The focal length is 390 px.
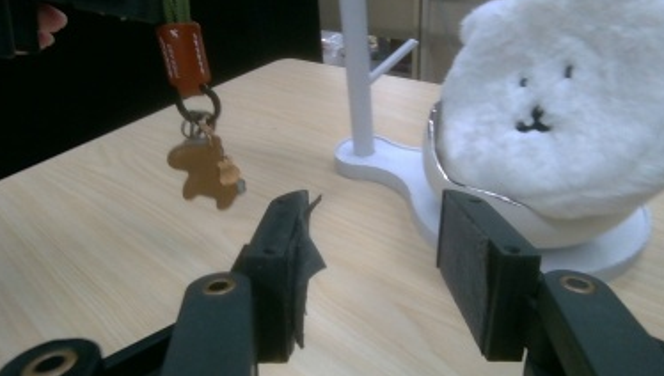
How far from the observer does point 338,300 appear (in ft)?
0.818

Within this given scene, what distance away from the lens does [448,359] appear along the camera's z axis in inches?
8.23

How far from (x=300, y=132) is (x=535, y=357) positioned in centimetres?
39.3

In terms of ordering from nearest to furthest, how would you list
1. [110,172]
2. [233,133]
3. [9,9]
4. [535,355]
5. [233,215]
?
[535,355]
[9,9]
[233,215]
[110,172]
[233,133]

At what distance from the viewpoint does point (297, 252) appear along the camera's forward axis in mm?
83

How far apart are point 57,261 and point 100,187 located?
0.102 meters

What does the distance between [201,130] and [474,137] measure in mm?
168

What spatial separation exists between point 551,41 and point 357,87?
0.518 ft

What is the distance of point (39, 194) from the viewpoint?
38.9 centimetres

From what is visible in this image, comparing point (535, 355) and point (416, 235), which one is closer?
point (535, 355)

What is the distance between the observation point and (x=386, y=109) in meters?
0.471

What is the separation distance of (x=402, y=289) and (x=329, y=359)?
66mm

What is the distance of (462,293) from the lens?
0.289 ft

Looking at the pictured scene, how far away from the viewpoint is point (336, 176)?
364 mm

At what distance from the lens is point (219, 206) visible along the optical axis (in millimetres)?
263

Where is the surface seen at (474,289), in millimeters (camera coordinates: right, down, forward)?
(31, 22, 81)

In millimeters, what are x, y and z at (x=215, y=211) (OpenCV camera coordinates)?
(-101, 21, 339)

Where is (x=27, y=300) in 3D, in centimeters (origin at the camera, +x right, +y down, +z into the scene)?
(-21.7, 8.0, 27.6)

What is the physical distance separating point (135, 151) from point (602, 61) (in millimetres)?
440

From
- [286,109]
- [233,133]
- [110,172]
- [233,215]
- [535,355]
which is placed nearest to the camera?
[535,355]

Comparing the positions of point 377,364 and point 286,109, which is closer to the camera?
point 377,364

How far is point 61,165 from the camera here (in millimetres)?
431
